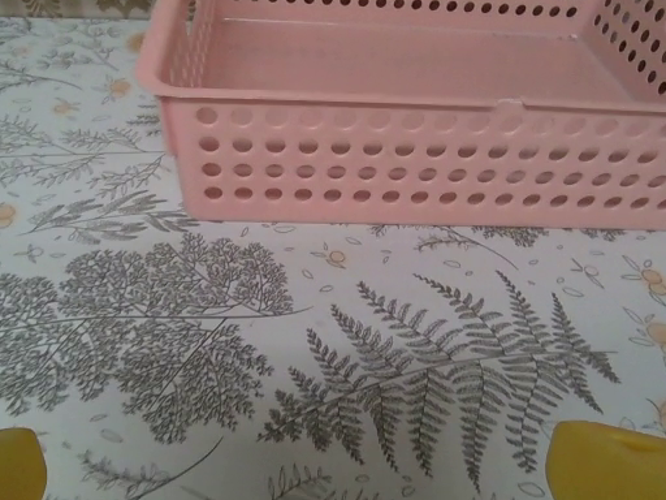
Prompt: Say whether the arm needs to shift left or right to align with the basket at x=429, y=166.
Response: right

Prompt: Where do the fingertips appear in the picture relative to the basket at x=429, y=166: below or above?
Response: below

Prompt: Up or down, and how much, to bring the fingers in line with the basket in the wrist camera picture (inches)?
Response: up by 0.4

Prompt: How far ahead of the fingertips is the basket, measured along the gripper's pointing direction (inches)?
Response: 6.4

